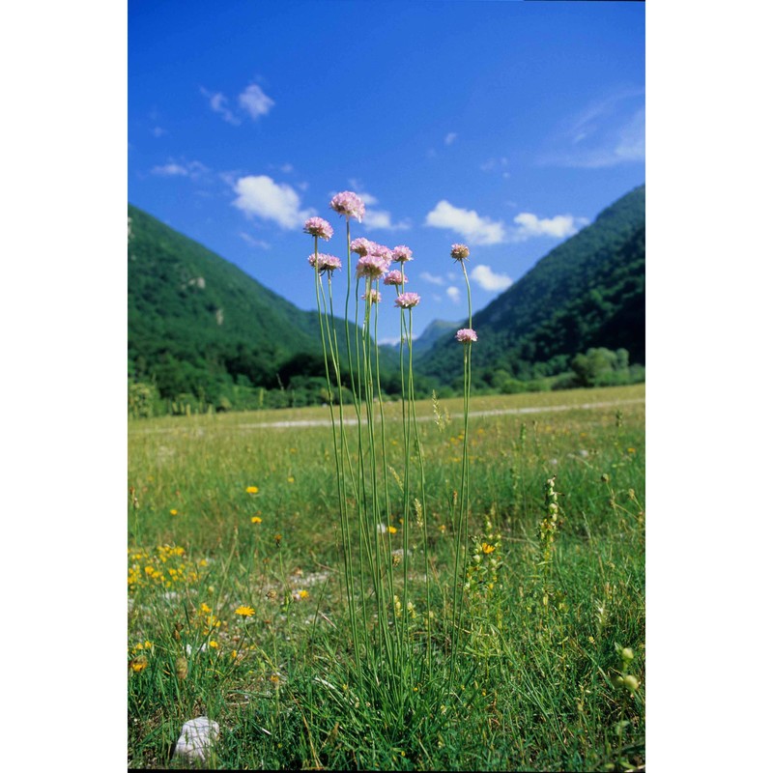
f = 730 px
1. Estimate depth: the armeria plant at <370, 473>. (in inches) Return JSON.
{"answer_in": 24.5}
